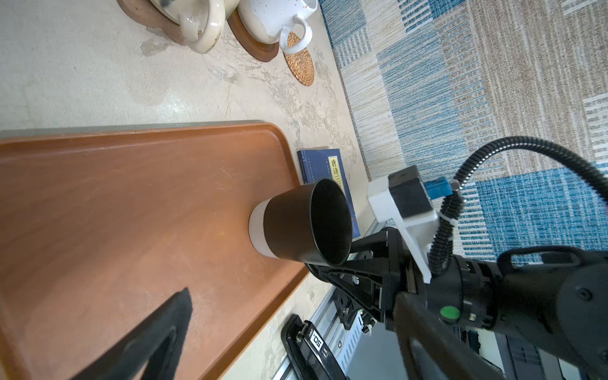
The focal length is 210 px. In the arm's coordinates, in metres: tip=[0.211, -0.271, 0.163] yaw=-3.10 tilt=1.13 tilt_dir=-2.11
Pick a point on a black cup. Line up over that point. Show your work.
Black cup: pixel (300, 223)
Going straight down, the gripper lands at: (159, 293)
Gap right in the picture: about 0.083 m
Gap up in the picture: about 0.057 m
Picture right, in the arm's axes = (cos(yaw), sin(yaw)) = (cos(-3.10), sin(-3.10)) = (-0.999, -0.042)
Picture up, in the arm's axes = (-sin(yaw), cos(yaw)) = (0.042, -0.999)
Move = gap right * picture right + gap up * picture up = 0.083 * (-0.999, -0.042) + 0.057 * (0.042, -0.999) = (-0.081, -0.060) m
Goal = tip + move = (0.211, -0.271) + (-0.081, -0.060) = (0.130, -0.331) m
Length of the move = sqrt((-0.081)^2 + (-0.060)^2) = 0.101 m
Lined up before moving (within 0.02 m)? 0.101 >= 0.02, so no
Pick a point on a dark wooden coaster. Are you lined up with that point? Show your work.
Dark wooden coaster: pixel (262, 52)
Going straight down, the gripper lands at: (159, 293)
Gap right in the picture: about 0.076 m
Gap up in the picture: about 0.329 m
Picture right, in the arm's axes = (cos(yaw), sin(yaw)) = (cos(-3.10), sin(-3.10)) = (-0.999, -0.042)
Picture up, in the arm's axes = (-sin(yaw), cos(yaw)) = (0.042, -0.999)
Move = gap right * picture right + gap up * picture up = 0.076 * (-0.999, -0.042) + 0.329 * (0.042, -0.999) = (-0.062, -0.332) m
Goal = tip + move = (0.211, -0.271) + (-0.062, -0.332) = (0.149, -0.603) m
Length of the move = sqrt((-0.062)^2 + (-0.332)^2) = 0.338 m
Lined up (within 0.02 m)? 0.338 >= 0.02, so no
